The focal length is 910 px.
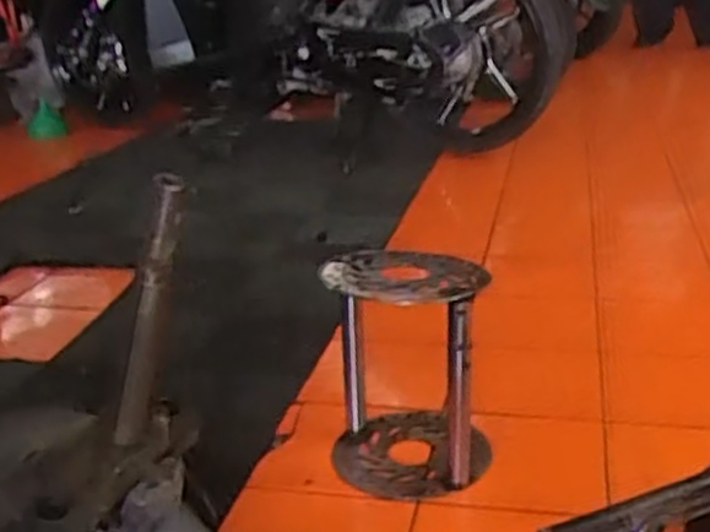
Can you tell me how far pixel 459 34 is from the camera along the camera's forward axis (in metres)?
2.520

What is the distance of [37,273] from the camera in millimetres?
1721

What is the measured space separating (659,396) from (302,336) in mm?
566

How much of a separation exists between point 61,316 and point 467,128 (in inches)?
58.31

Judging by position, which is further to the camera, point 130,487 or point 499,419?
point 499,419

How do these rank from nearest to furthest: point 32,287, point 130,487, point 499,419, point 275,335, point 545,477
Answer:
1. point 130,487
2. point 545,477
3. point 499,419
4. point 275,335
5. point 32,287

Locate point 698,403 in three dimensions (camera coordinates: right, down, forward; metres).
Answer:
(0.514, 0.207, 1.350)

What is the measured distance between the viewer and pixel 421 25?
2.539 meters

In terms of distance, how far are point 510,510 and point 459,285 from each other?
247mm

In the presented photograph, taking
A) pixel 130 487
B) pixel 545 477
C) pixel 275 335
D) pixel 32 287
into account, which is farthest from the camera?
pixel 32 287

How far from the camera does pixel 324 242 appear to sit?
185.2 centimetres

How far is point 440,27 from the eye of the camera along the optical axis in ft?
8.351

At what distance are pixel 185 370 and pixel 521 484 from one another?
1.943 ft

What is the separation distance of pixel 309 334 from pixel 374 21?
1458mm

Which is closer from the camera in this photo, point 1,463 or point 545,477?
point 1,463

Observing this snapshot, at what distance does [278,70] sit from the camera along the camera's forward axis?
2577 millimetres

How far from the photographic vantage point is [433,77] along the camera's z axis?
246.3 centimetres

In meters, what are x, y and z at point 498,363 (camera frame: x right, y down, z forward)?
(0.210, 0.143, 1.323)

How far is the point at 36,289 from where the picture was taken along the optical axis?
166.5 cm

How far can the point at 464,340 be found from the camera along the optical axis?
94.9cm

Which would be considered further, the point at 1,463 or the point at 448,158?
the point at 448,158

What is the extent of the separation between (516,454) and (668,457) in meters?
0.188

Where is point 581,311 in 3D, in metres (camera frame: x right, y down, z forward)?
(0.365, 0.074, 1.453)
